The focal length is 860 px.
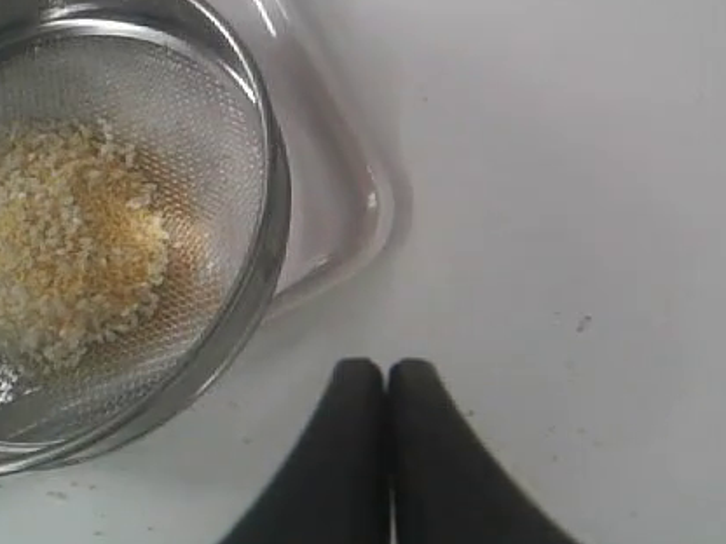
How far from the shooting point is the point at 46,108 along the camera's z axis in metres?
0.39

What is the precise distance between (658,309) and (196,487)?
19.6cm

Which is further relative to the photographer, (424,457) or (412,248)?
(412,248)

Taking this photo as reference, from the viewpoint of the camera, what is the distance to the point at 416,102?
376 millimetres

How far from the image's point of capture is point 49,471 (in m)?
0.36

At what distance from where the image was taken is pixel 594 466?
1.083 feet

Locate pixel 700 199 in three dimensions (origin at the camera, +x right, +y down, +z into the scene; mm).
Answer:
(137, -30, 349)

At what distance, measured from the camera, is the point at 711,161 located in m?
0.35

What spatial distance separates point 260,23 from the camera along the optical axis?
1.295 ft

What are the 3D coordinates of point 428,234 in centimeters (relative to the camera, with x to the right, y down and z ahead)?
(2.8, -1.6, 36.1)

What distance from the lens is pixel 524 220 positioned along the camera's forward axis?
0.36m

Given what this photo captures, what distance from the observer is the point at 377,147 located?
0.37 meters

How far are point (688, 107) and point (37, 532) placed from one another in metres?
0.32

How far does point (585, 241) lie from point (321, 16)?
158mm

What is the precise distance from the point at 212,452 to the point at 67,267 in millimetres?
100

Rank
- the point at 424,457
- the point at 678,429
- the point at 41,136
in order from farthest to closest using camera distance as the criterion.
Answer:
1. the point at 41,136
2. the point at 678,429
3. the point at 424,457

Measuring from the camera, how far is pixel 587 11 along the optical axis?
0.38 m

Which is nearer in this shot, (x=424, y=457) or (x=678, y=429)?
(x=424, y=457)

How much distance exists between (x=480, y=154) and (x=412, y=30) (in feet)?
0.22

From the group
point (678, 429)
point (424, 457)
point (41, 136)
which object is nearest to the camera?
point (424, 457)

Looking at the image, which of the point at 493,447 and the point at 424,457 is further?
the point at 493,447

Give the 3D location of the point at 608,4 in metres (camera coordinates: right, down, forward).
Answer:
(0.108, -0.118, 0.374)

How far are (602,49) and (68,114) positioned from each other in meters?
0.24
